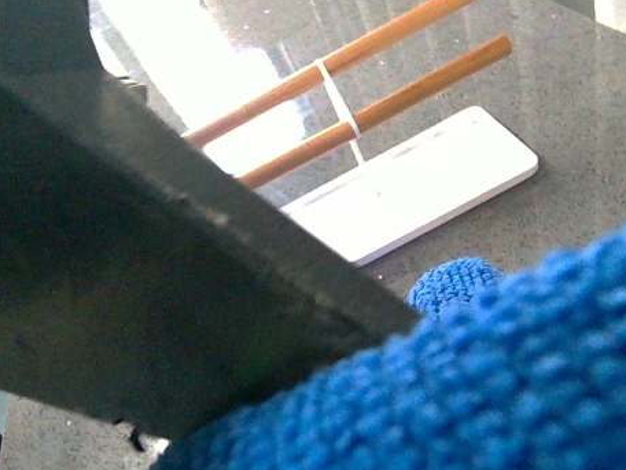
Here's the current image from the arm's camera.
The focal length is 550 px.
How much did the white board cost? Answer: I can't tell its price from a photo.
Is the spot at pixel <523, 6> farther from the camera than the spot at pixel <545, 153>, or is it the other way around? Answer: spot at pixel <523, 6>
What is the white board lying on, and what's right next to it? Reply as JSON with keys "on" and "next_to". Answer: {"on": "grey speckled surface", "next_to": "wooden rods"}
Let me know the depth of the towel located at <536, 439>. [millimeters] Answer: 44
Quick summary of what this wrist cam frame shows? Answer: A dark gripper part and a blue knitted or woven item are close to the camera, with a white rounded board and two wooden rods on a shiny grey speckled surface behind them.
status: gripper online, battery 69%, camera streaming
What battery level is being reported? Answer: The battery is reported at 69%.
